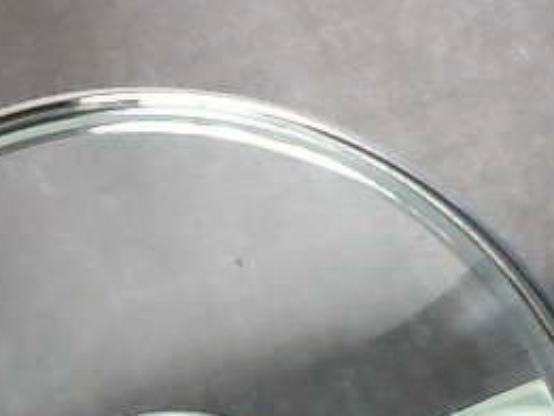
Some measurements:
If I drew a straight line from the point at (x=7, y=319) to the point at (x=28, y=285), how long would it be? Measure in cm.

1.5 cm

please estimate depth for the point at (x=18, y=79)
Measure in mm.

392 mm

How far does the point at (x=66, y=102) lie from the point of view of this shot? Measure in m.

0.159 m

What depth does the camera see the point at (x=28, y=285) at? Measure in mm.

359 mm

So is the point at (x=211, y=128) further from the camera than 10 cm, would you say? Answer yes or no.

yes

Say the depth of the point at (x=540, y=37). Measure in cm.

44.3 cm

